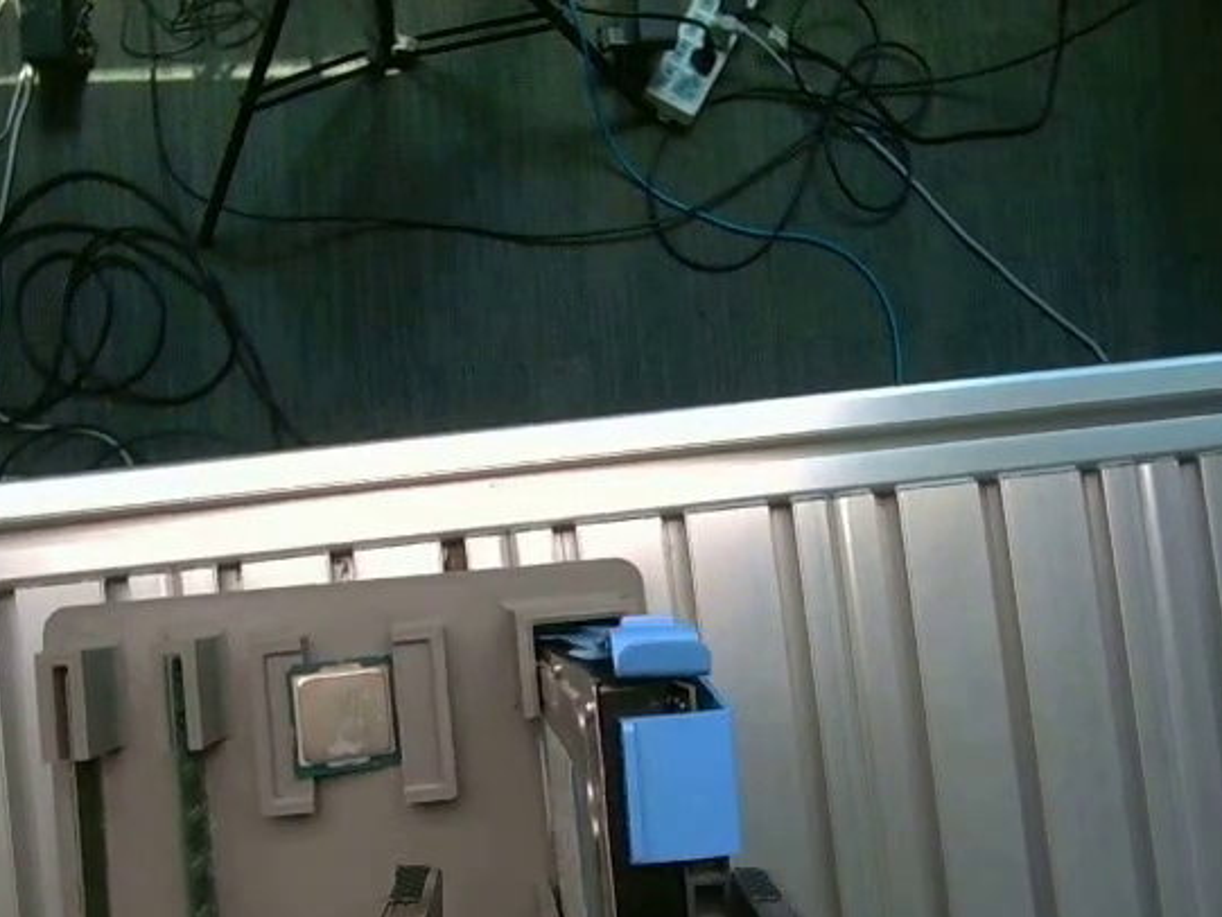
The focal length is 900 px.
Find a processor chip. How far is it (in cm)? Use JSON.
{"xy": [344, 728], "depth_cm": 29.7}
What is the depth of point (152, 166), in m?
1.166
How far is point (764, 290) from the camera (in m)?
1.191
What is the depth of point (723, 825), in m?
0.160
